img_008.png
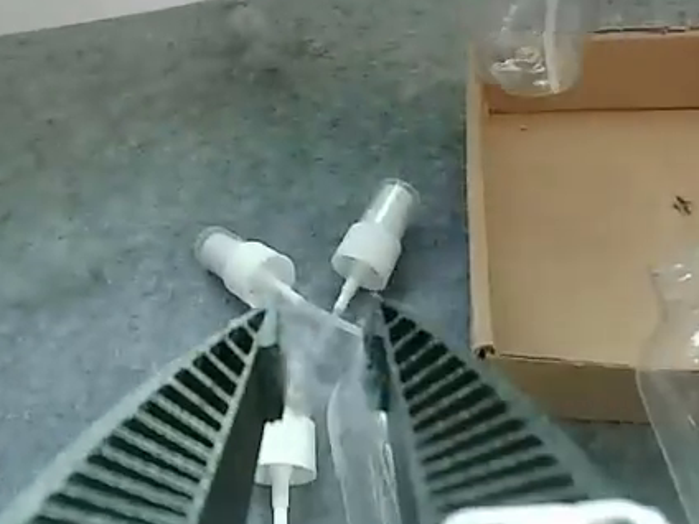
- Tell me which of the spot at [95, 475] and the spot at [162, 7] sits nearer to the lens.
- The spot at [95, 475].
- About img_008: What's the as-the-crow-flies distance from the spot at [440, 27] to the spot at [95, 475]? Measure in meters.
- Roughly 0.422 m.
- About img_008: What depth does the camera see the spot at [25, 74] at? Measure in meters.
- Roughly 0.477 m.
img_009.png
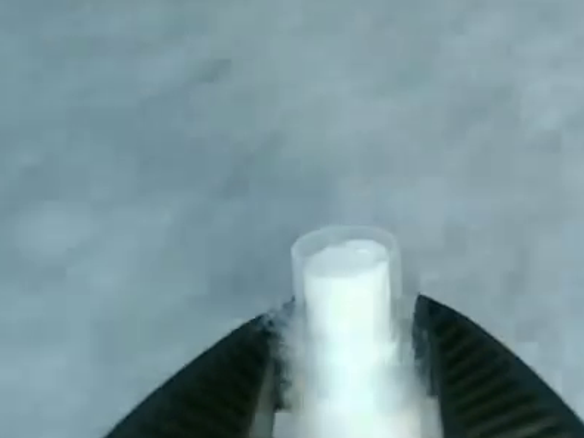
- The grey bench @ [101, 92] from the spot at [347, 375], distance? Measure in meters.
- Roughly 0.074 m.
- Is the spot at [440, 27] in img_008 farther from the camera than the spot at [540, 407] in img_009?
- Yep.
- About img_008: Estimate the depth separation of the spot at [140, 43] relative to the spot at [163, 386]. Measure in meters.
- Roughly 0.377 m.
